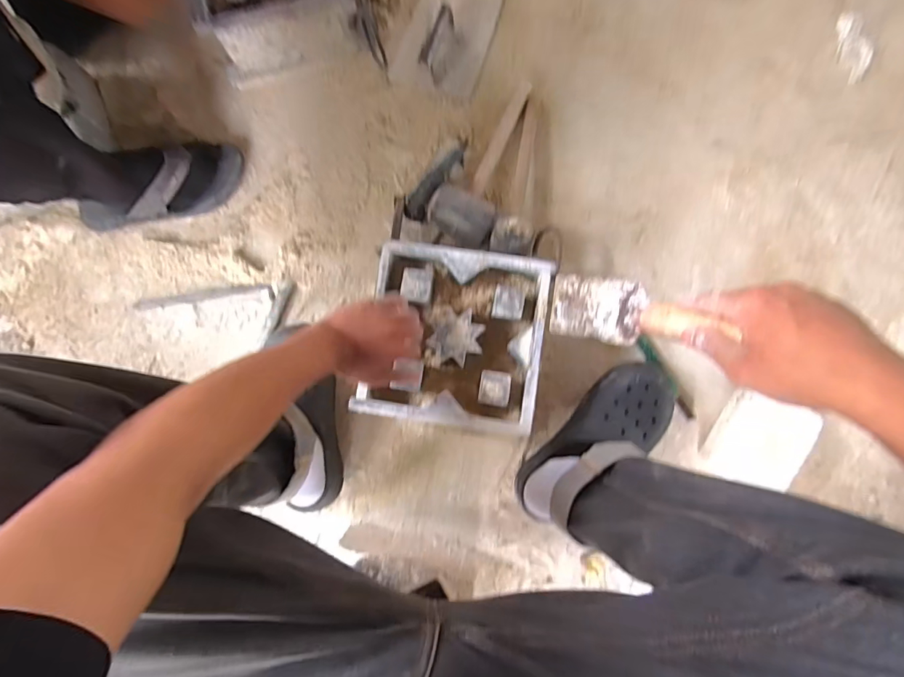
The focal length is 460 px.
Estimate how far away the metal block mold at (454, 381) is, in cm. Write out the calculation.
Edge pixels: (375, 290), (549, 318)
Real size ~ 23.8 cm
Size in pixels = sqrt((549 - 375)**2 + (318 - 290)**2) = 176 px
Distance from the camera = focal length * real size / size in pixels = 460 * 23.8 / 176 = 62.2 cm
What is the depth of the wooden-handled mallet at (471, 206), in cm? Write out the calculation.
Edge pixels: (520, 84), (514, 254)
Real size ~ 26.6 cm
Size in pixels = sqrt((520 - 514)**2 + (254 - 84)**2) = 170 px
Distance from the camera = focal length * real size / size in pixels = 460 * 26.6 / 170 = 72.0 cm
